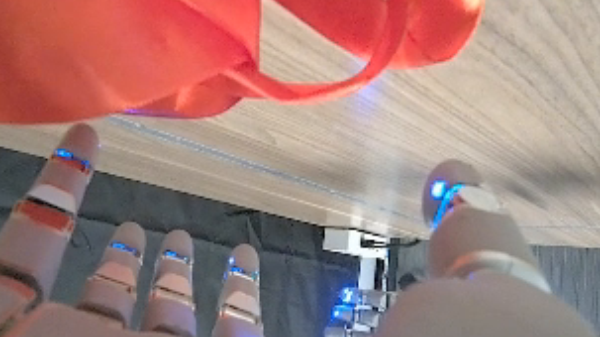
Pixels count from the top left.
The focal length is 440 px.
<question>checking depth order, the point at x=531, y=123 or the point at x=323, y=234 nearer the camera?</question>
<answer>the point at x=531, y=123</answer>
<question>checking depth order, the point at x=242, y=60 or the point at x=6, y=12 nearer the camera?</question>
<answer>the point at x=6, y=12</answer>
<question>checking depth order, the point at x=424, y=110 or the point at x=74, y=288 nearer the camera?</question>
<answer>the point at x=424, y=110</answer>
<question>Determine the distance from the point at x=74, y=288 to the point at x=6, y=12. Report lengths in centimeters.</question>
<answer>68.1 centimetres</answer>
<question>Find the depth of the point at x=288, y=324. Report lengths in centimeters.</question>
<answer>98.1 centimetres</answer>
